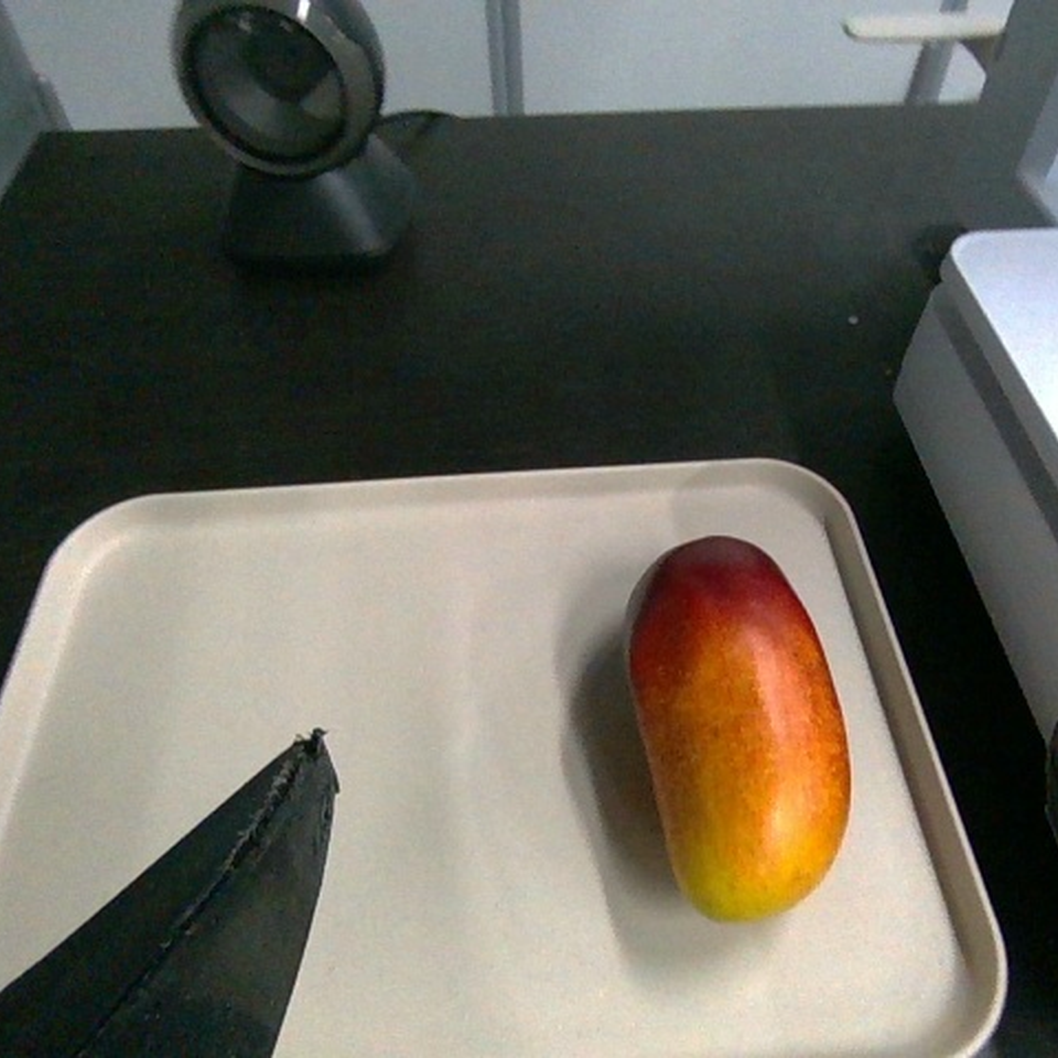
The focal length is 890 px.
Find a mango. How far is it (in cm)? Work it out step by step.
Location: (739, 730)
Edge pixels: (697, 541), (786, 910)
Size in pixels = √((786 - 697)² + (910 - 541)²) = 380 px
Actual size ≈ 11.0 cm
Distance from the camera = focal length × actual size / size in pixels = 890 × 11.0 / 380 = 25.8 cm
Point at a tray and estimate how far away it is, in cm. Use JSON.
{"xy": [325, 640], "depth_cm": 32.2}
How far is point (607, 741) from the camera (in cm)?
29.5
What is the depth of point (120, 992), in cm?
6.4
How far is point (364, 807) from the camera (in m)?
0.281
